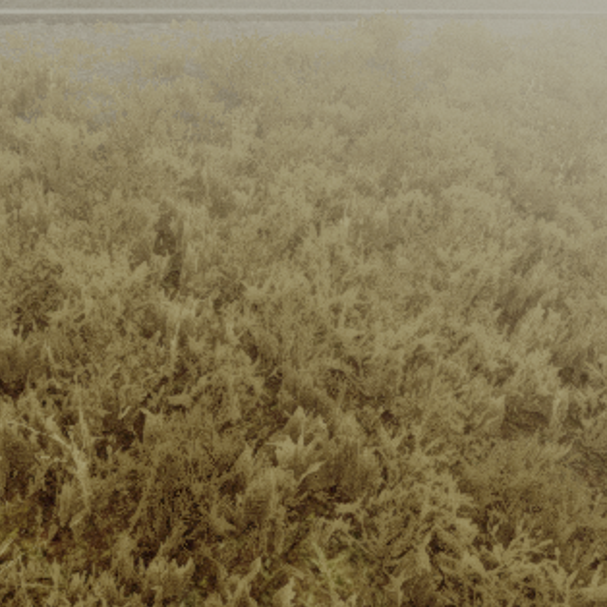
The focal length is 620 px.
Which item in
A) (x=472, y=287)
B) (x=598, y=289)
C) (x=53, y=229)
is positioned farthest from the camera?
(x=598, y=289)

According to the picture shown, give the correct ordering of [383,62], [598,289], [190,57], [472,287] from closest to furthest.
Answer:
[472,287]
[598,289]
[190,57]
[383,62]

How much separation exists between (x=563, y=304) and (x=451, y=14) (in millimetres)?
10271

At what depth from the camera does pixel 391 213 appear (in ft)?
17.5

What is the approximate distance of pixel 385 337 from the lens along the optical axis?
3.68 meters

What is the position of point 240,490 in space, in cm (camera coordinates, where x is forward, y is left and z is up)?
(307, 32, -88)

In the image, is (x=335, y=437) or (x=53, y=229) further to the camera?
(x=53, y=229)

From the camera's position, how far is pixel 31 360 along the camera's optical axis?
3397 millimetres

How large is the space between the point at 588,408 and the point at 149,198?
339cm

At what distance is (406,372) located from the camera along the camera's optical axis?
4.10 metres

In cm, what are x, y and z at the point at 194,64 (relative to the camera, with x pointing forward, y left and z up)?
(788, 147, 320)

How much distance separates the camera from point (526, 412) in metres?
4.11

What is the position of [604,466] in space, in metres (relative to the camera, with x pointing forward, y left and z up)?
(3.88, -1.73, -0.92)

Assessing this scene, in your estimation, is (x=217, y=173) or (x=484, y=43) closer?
(x=217, y=173)

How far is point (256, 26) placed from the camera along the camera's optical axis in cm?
995

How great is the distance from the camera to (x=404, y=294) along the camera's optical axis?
458 centimetres

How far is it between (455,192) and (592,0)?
15.8 meters

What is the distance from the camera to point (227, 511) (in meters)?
2.90

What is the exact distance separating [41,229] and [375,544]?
3.07 metres

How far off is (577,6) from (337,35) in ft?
31.9

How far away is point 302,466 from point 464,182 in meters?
3.51

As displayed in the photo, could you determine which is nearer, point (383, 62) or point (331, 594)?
point (331, 594)

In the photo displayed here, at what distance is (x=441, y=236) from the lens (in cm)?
495
